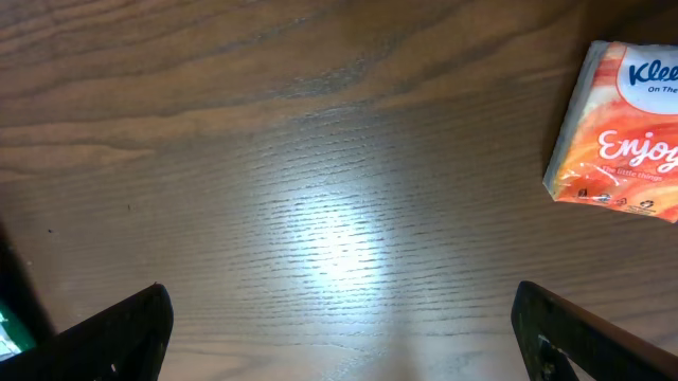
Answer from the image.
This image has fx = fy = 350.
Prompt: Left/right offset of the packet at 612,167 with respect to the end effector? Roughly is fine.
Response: Best guess: 12 centimetres to the right.

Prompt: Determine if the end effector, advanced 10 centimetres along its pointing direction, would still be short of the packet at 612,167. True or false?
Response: False

